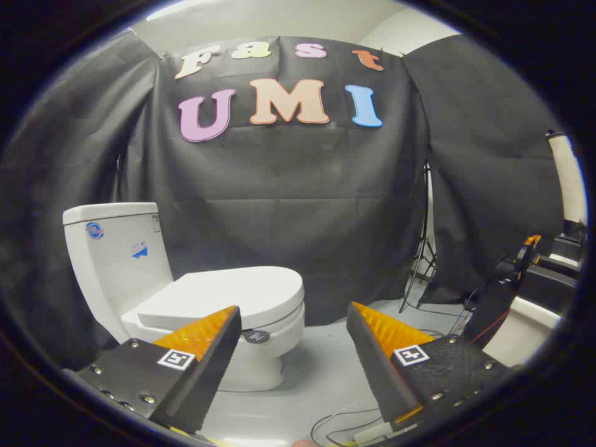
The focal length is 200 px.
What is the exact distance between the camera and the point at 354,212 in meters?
0.862

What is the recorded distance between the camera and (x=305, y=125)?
2.730 feet

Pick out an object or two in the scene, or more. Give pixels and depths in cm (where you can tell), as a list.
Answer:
- toilet lid (224, 294)
- light stand (423, 248): 98.7 cm
- floor (321, 366): 63.3 cm
- tank (113, 254)
- booth wall (290, 205): 86.3 cm

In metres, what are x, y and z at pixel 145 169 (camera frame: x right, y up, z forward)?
(-0.753, 0.321, 0.772)

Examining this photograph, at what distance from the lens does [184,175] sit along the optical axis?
827 millimetres

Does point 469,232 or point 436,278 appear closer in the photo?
point 469,232

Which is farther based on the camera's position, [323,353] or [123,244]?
[323,353]

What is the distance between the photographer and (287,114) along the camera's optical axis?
81.1 centimetres

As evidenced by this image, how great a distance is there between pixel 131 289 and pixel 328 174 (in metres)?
0.879

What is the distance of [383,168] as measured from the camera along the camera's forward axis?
84.0cm

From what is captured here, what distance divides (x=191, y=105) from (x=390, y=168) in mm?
1075

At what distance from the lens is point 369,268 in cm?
92.3

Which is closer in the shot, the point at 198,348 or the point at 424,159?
the point at 198,348

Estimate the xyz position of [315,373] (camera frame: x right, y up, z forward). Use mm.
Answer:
(71, -674, 590)

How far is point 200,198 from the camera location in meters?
0.838

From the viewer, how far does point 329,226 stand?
86.9cm

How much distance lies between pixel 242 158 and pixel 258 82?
0.497 metres

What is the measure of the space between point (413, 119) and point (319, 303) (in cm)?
120.9
